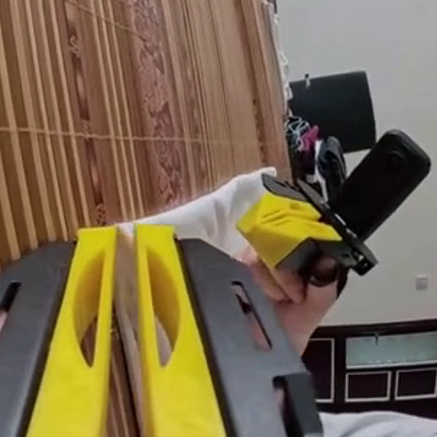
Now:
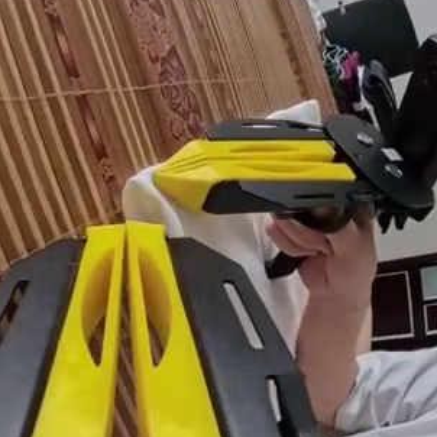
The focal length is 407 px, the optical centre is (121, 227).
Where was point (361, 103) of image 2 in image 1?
[314, 175]
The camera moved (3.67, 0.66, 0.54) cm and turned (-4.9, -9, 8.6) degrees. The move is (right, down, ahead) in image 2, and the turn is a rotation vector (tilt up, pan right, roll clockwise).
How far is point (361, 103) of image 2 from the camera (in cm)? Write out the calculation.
In image 1: (314, 175)
Lens distortion: too large to triangulate
Depth by eye ≈ 124.8 cm
